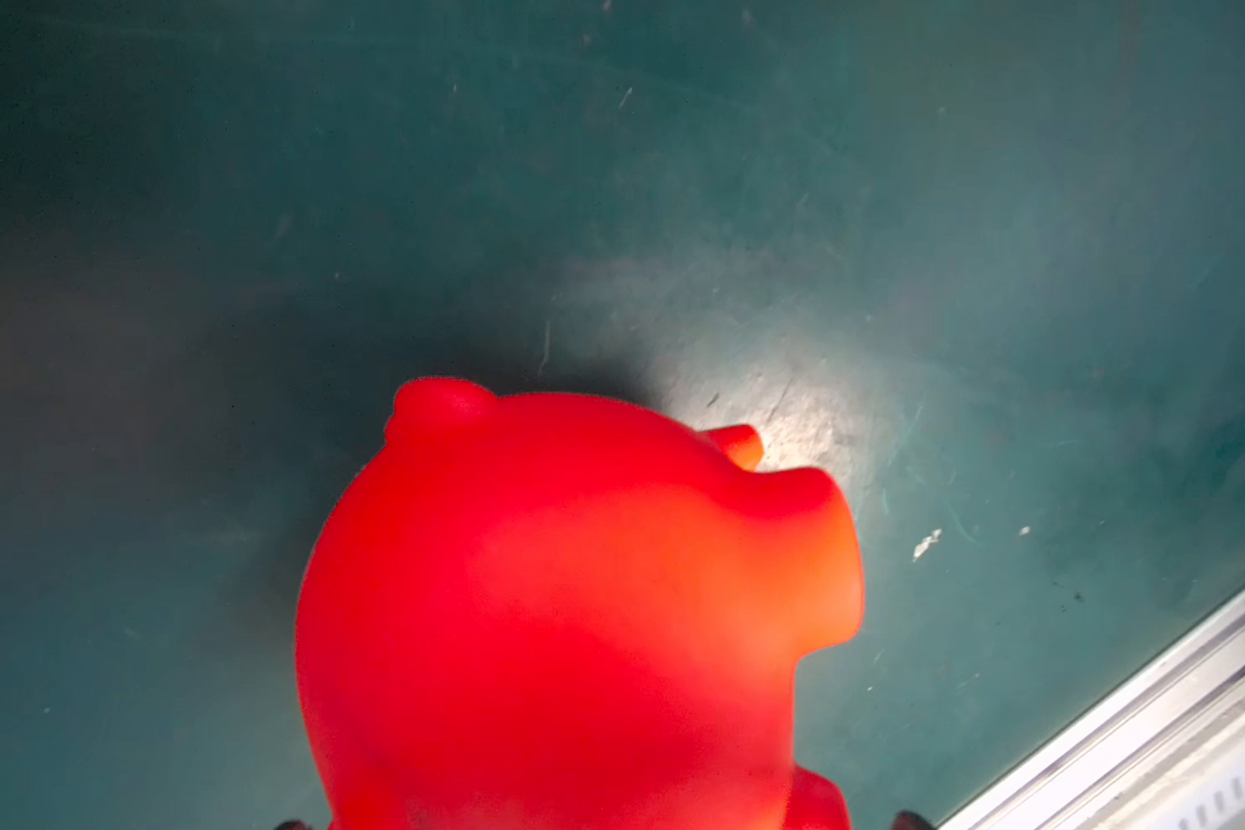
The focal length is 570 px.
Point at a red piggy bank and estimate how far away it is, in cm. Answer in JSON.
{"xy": [574, 593], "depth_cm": 9.5}
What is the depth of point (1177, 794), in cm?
28.3
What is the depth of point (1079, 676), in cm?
24.9
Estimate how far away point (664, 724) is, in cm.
9.6
